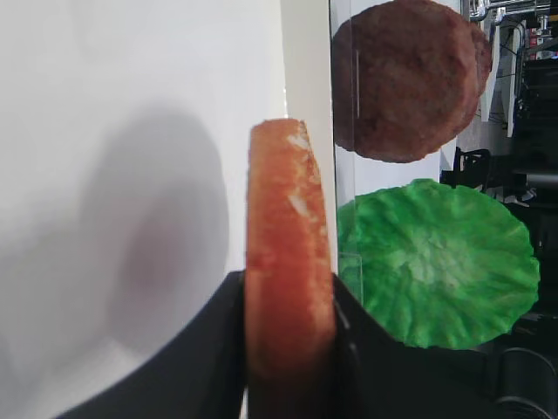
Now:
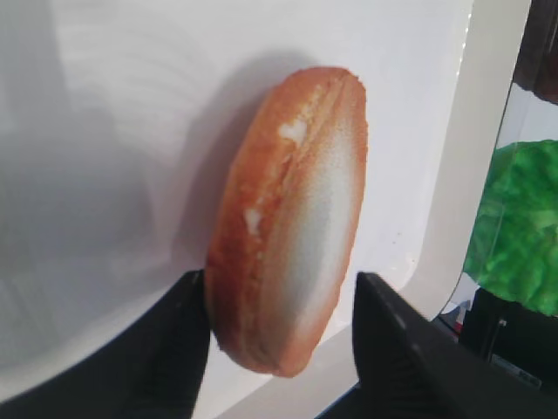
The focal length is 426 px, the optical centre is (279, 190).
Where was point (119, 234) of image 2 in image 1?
out of view
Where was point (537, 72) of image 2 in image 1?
[354, 135]
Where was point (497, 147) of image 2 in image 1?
[338, 205]
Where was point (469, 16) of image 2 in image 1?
[285, 97]
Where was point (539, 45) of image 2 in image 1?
[349, 113]
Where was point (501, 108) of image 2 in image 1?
[332, 171]
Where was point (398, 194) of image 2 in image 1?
hidden
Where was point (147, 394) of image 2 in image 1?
on the gripper
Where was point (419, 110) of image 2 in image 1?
hidden
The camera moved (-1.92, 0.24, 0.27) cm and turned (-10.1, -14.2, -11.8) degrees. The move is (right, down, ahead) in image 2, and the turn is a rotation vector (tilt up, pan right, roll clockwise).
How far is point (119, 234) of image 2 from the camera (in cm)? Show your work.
Match in image 1: out of view, so can't triangulate
Depth ≈ 12.3 cm
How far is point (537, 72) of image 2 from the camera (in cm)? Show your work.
Match in image 1: (354, 135)
Lens distortion: small
Without the rotation = (354, 135) rotated by (10.1, 14.2, 11.8) degrees = (495, 79)
Disparity in x = 495 - 537 = -42 px
Pixels from centre = 495 - 279 = 216 px
Depth = (focal length · move right - pixels from centre · move ahead) / disparity = (426 · (-1.92) - 216 · 0.27) / (-42) = (-817.92 - 58.32) / (-42) = -876.24 / (-42) = 20.9 cm
